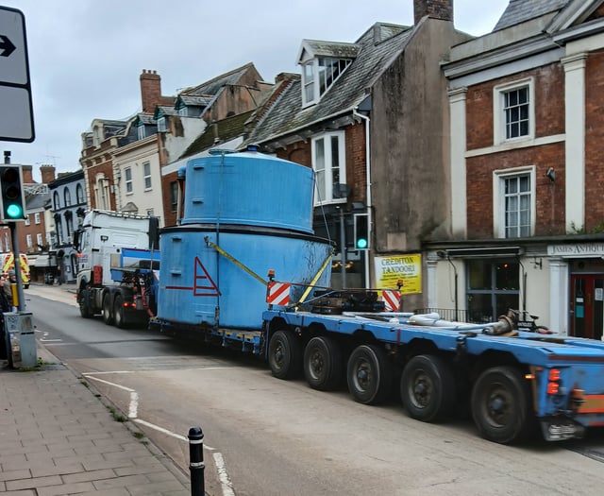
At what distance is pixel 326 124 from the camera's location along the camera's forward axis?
70.0 feet

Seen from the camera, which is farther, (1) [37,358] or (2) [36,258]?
(2) [36,258]

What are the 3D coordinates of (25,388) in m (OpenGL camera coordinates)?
(-3.96, -2.01, -8.37)

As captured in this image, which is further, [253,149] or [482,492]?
[253,149]

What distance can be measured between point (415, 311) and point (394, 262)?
2.35 meters

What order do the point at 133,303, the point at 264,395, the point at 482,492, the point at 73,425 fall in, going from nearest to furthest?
the point at 482,492, the point at 73,425, the point at 264,395, the point at 133,303

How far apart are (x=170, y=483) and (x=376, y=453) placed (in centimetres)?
233

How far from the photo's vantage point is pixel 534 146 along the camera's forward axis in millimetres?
17516

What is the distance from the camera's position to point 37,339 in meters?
15.3

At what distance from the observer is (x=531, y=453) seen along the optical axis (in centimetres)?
632

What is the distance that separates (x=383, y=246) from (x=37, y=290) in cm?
3118

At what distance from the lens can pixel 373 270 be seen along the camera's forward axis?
65.3 feet

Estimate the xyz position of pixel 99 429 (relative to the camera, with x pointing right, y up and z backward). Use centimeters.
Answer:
(-224, -200, -646)

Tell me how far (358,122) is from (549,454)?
50.0 feet

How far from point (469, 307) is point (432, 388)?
12.8 meters

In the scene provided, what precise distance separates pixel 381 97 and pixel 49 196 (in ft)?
160

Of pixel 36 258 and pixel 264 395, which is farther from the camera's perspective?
pixel 36 258

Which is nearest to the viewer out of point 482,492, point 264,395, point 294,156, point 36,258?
point 482,492

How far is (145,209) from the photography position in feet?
122

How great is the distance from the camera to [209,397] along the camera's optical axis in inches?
348

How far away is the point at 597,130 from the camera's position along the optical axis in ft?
51.9

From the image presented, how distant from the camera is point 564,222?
16672mm

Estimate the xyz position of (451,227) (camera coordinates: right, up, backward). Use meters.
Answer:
(5.34, 0.74, -20.88)
